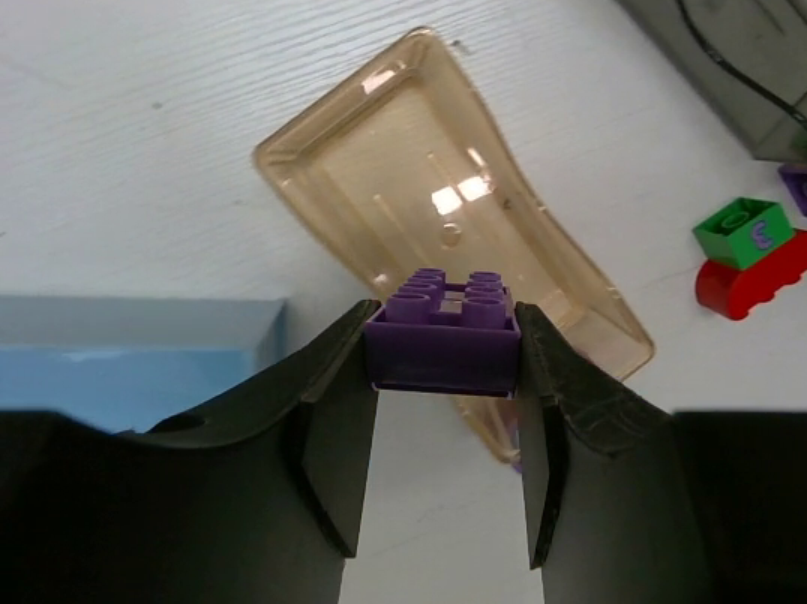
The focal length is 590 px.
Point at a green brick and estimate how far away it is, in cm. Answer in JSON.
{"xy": [735, 237], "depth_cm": 27.7}
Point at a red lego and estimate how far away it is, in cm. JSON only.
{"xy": [728, 290], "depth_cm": 28.4}
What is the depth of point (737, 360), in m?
0.323
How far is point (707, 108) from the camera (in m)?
0.297
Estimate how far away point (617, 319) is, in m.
0.254
